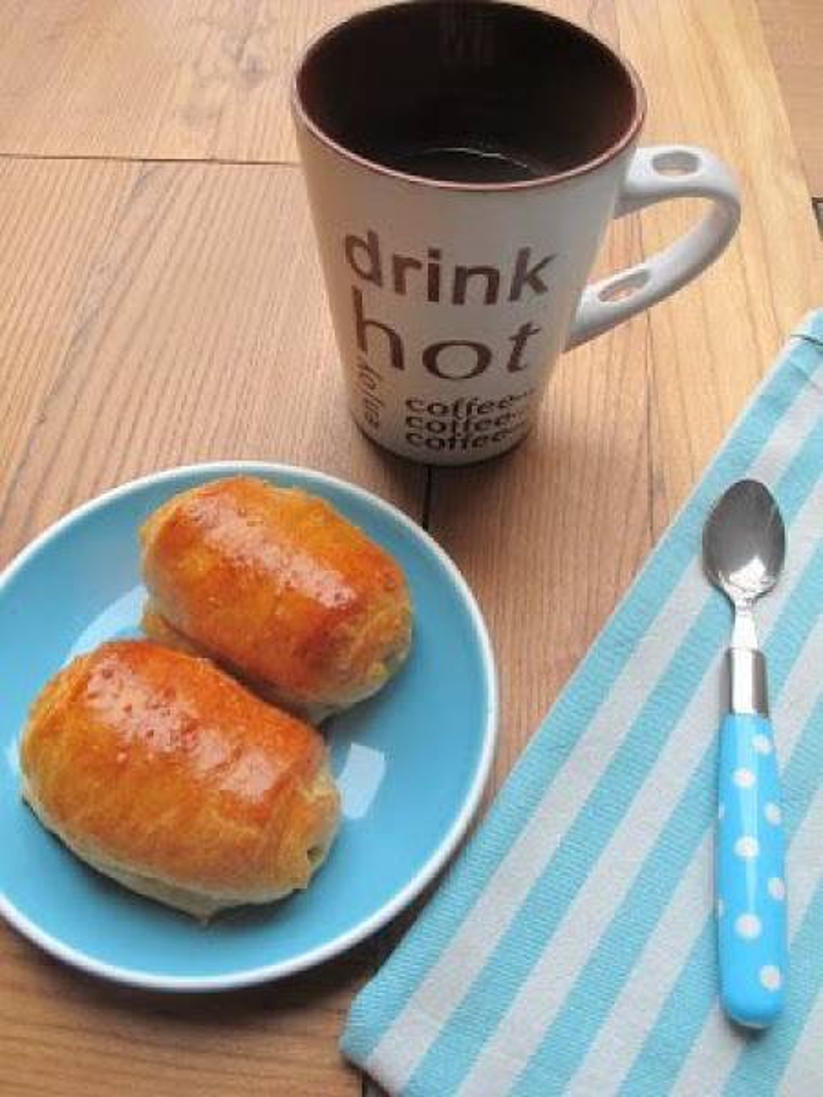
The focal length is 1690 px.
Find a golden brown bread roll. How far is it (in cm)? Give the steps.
Location: (178, 779)
Opposite edges: (35, 706), (324, 852)
Apparent size = √((324 - 35)² + (852 - 706)²) = 324 px
Actual size ≈ 8.3 cm
Distance from the camera = focal length × actual size / apparent size = 1690 × 8.3 / 324 = 43.3 cm
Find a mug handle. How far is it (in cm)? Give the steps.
Location: (679, 255)
Opposite edges: (567, 350), (712, 154)
Apparent size = √((712 - 567)² + (350 - 154)²) = 244 px
Actual size ≈ 7.2 cm
Distance from the camera = focal length × actual size / apparent size = 1690 × 7.2 / 244 = 49.9 cm
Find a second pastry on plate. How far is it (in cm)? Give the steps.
Location: (277, 593)
Opposite edges: (147, 521), (401, 660)
Apparent size = √((401 - 147)² + (660 - 521)²) = 290 px
Actual size ≈ 7.9 cm
Distance from the camera = focal length × actual size / apparent size = 1690 × 7.9 / 290 = 46.0 cm
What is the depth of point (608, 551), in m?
0.520
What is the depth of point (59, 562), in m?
0.495
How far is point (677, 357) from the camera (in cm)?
57.0
